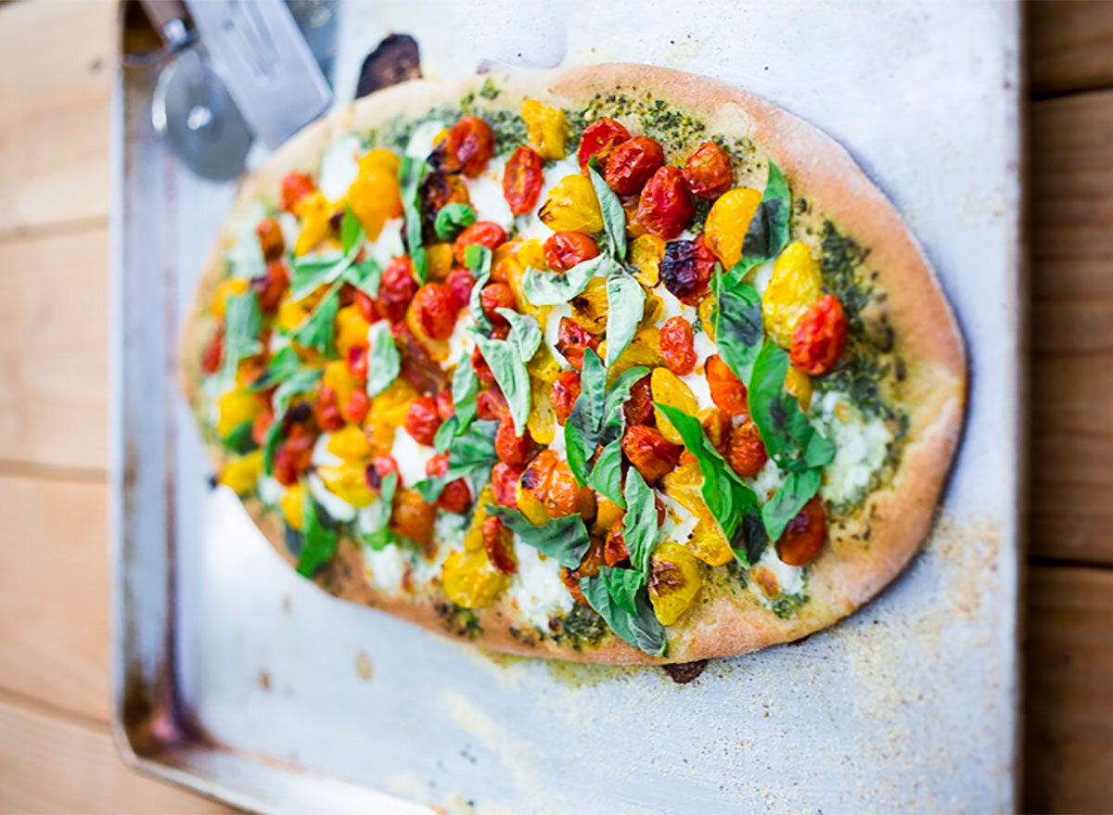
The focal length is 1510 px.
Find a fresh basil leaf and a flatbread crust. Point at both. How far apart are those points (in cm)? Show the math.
Fresh basil leaf: pixel (716, 477), depth ≈ 59.7 cm
Flatbread crust: pixel (811, 181), depth ≈ 59.8 cm
Offset in the image plane ≈ 12.4 cm
Depth offset = 59.8 − 59.7 = 0.1 cm
Straight-line distance = √(offset in the image plane² + depth offset²) = √(12.4² + 0.1²) = 12.4 cm
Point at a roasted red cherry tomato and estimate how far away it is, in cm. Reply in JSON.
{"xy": [819, 337], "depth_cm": 57.9}
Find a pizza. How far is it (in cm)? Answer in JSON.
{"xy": [577, 365], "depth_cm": 64.1}
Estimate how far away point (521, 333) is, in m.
0.652
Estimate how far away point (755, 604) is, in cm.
61.2
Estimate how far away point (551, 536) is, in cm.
64.5
